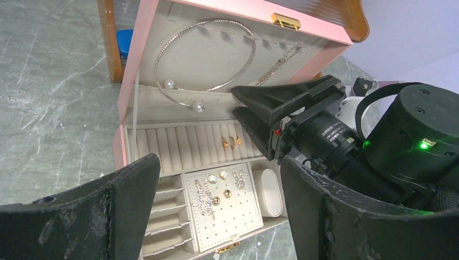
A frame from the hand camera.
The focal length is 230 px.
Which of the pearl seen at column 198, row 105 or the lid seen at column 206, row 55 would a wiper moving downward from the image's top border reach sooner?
The lid
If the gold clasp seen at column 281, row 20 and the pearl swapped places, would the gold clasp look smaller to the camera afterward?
Yes
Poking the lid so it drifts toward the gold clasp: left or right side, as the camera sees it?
Left
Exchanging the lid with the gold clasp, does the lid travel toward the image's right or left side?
Right
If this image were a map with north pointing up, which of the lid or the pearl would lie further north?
The lid
